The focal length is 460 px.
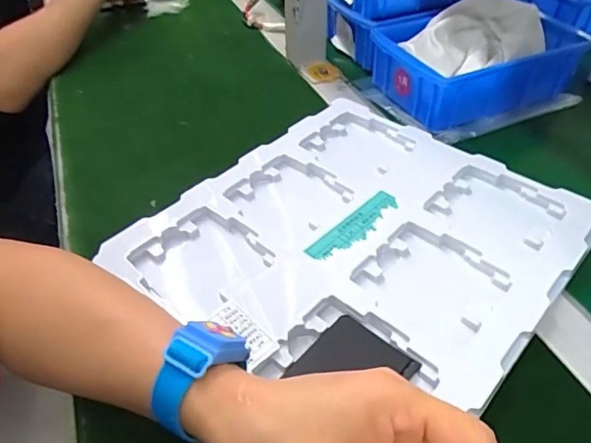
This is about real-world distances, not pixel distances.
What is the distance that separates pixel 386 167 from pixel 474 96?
0.424 ft

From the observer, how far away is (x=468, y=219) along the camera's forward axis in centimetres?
40.4

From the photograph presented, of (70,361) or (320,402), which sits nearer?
(320,402)

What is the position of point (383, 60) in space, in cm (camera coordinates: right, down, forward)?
(9.9, -18.2, 53.4)

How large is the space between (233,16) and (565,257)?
1.922 ft

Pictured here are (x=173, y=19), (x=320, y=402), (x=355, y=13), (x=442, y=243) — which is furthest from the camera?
(x=173, y=19)

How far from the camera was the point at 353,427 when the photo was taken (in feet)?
0.60

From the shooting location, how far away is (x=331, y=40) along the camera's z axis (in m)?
0.63

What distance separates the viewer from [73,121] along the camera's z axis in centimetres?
52.4

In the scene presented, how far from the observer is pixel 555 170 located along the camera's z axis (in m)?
0.51

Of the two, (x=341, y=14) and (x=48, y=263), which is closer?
(x=48, y=263)

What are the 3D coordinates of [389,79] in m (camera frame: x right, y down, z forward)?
(0.106, -0.161, 0.534)

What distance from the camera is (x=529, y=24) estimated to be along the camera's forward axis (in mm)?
513

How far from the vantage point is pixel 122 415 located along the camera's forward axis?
0.907 ft

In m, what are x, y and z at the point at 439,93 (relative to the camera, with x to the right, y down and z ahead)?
(0.141, -0.126, 0.466)

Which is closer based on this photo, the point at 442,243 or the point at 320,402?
the point at 320,402

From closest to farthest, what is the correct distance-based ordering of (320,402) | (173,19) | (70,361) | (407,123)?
1. (320,402)
2. (70,361)
3. (407,123)
4. (173,19)

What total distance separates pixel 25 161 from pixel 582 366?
71.5cm

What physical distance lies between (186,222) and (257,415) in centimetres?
21.9

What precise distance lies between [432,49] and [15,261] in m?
0.46

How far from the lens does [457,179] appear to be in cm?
42.7

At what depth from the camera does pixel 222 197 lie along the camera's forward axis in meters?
0.41

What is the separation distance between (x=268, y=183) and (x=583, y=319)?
0.884ft
